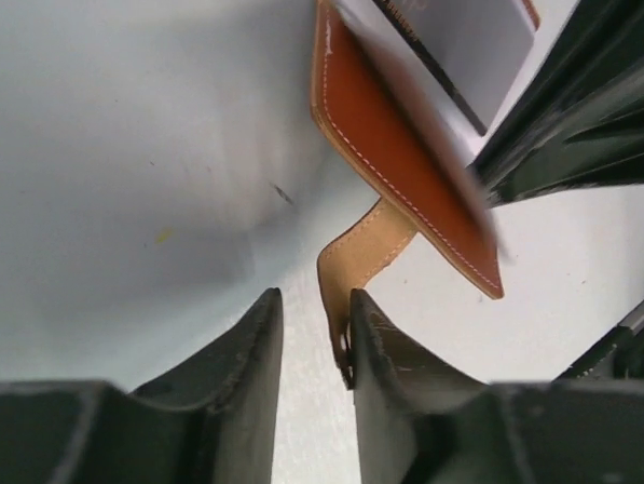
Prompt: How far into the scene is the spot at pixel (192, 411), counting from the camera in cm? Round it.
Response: 5

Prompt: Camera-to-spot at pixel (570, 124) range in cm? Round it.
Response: 14

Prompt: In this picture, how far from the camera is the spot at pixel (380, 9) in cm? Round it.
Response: 17

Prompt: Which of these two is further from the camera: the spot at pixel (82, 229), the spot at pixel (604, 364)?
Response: spot at pixel (604, 364)

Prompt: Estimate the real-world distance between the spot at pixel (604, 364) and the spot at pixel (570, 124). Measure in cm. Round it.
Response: 28

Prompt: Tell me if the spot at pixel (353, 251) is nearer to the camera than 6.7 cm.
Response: no

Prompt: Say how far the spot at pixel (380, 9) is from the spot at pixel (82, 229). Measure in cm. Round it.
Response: 12

